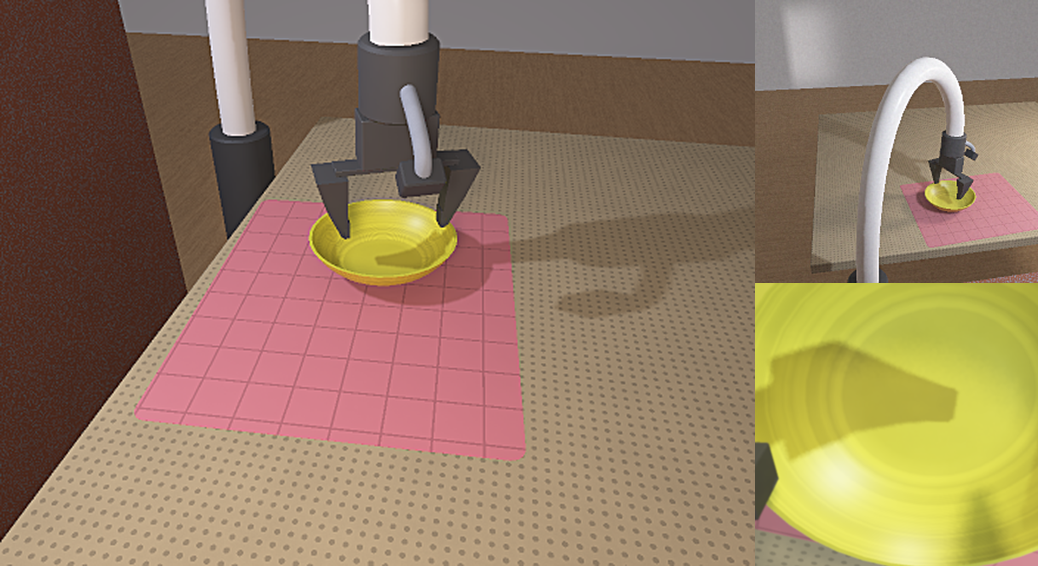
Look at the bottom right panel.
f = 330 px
With respect to the gripper tips, the lateral displacement of the bowl is 13mm to the right.
